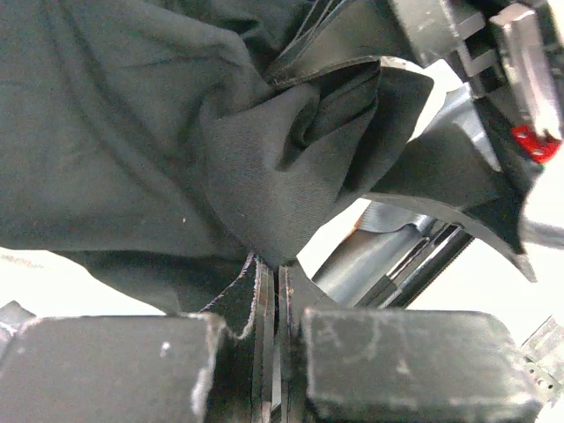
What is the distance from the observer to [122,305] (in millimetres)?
257

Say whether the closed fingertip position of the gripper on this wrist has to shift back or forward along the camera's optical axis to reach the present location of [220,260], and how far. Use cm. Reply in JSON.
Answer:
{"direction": "forward", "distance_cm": 8.0}

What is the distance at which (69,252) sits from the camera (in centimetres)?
23.9

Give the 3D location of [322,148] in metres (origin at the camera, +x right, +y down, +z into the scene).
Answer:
(0.016, -0.027, 0.143)

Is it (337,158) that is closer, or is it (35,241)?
(337,158)

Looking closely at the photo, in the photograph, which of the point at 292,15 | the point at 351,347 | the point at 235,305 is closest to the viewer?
the point at 351,347

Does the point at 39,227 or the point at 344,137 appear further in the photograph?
the point at 39,227

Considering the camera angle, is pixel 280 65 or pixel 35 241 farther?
pixel 35 241

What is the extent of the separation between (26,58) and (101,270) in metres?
0.14

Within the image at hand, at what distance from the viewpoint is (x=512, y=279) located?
0.36 metres

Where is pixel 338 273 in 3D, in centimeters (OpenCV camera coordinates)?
(3.9, 4.2, 24.2)

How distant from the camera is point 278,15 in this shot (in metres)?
0.18

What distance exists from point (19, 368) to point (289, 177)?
0.362ft

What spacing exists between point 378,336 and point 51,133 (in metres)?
0.23

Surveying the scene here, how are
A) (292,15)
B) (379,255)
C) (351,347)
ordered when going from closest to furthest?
1. (351,347)
2. (292,15)
3. (379,255)

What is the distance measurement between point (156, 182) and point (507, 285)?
36.5 cm

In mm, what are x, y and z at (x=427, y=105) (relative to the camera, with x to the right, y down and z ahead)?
(93, -70, 221)

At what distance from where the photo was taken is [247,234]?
5.40 inches

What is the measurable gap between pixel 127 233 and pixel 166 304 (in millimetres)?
54

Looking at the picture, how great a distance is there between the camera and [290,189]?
134mm

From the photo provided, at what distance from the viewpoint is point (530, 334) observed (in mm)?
388

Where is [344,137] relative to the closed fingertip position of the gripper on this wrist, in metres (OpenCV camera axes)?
(0.030, -0.051, 0.000)

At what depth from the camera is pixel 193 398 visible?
1.22 inches

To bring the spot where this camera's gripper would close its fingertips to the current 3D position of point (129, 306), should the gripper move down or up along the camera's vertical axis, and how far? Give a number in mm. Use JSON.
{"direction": "down", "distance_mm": 51}

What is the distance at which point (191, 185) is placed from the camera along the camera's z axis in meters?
0.21

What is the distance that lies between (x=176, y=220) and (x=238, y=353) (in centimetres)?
18.4

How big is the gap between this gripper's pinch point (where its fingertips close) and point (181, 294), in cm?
10.7
